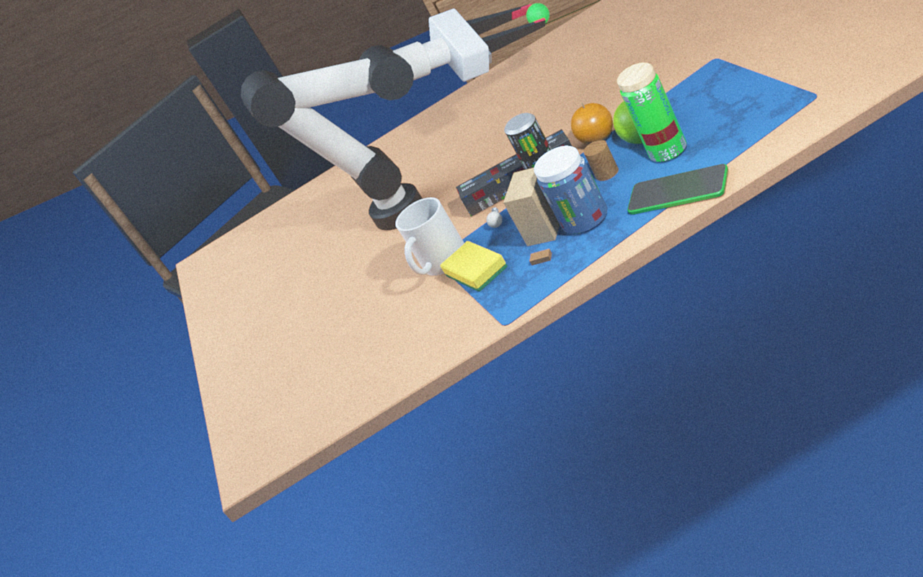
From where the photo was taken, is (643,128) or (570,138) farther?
(570,138)

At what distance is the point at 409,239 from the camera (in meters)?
1.794

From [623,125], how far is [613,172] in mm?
77

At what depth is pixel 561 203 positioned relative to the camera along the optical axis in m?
1.708

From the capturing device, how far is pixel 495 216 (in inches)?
72.89

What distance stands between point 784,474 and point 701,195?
2.861 ft

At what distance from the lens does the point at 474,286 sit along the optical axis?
1751 mm

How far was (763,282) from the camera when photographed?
108.67 inches

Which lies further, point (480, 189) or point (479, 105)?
point (479, 105)

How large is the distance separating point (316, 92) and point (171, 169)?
137.5cm

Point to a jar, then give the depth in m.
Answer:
[651, 112], 1.726 m

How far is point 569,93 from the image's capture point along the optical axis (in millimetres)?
2100

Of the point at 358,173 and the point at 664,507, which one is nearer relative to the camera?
the point at 358,173

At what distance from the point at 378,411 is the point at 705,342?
4.114ft

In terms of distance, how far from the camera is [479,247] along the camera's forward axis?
1.798m

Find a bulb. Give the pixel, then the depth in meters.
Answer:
[494, 218], 1.850 meters

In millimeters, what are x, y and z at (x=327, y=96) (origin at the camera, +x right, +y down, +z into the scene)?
(-217, -312, 1877)

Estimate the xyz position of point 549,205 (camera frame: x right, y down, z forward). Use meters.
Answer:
(0.135, -0.126, 1.767)

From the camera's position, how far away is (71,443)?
3697 mm
